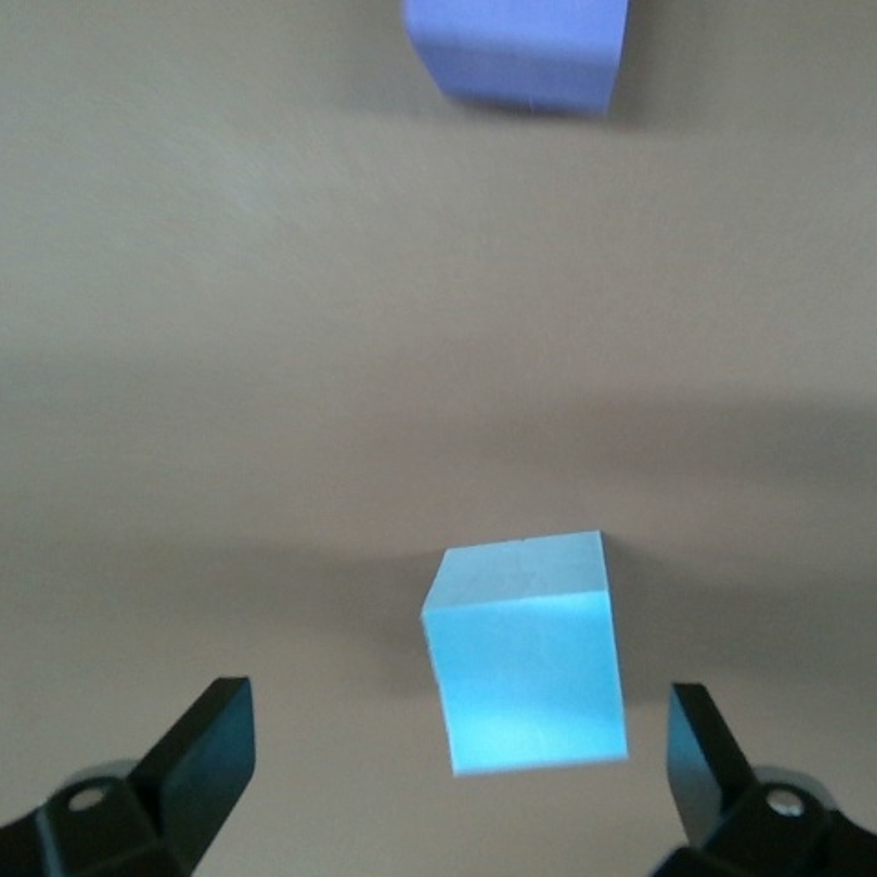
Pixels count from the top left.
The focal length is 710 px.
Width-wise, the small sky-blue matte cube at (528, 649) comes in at 2.3 inches.
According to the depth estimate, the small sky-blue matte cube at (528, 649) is 8.8 inches from the camera.
